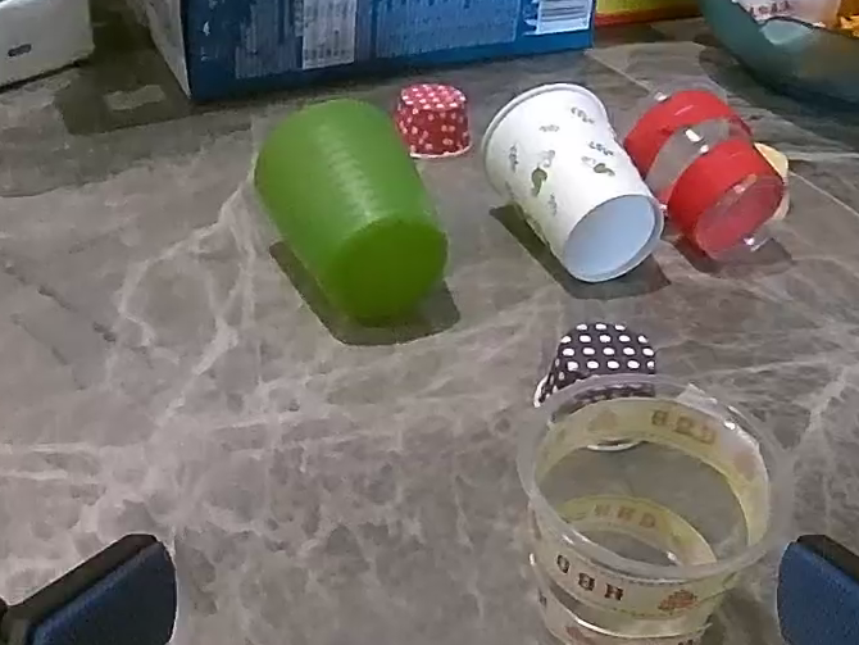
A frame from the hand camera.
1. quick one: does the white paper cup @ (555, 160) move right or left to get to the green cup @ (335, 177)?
left
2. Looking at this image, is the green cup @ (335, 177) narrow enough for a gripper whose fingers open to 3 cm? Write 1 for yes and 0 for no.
0
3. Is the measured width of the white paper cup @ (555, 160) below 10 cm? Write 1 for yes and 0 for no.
1
